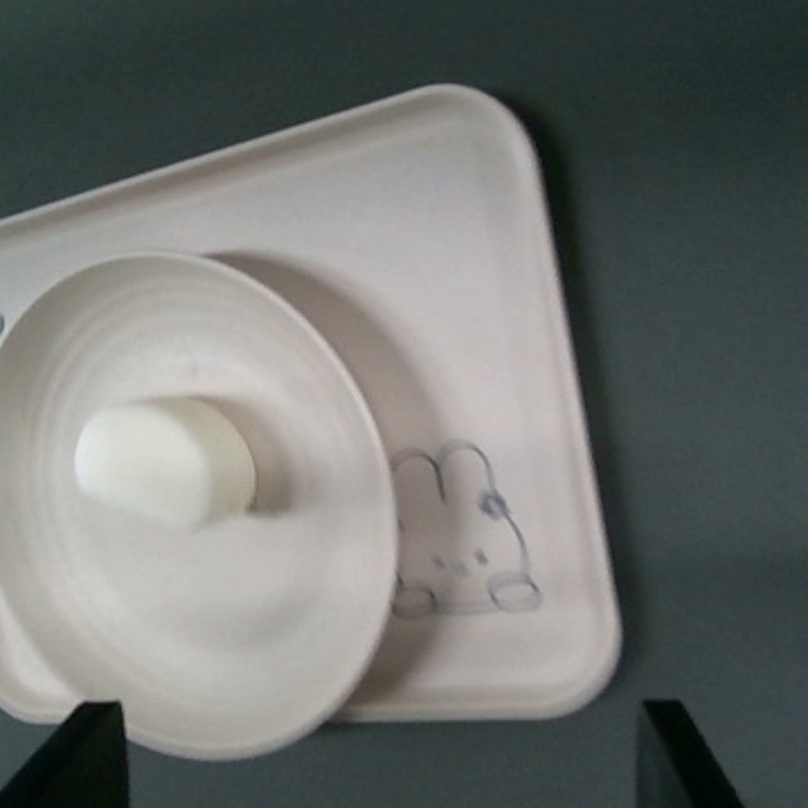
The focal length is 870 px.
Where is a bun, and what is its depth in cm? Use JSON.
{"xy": [163, 460], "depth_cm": 31.1}
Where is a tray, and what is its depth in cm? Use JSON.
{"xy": [462, 264], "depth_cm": 30.1}
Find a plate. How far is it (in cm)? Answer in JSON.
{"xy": [181, 602], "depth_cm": 36.3}
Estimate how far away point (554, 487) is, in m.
0.30
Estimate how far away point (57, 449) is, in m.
0.37
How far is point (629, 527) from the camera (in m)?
0.30
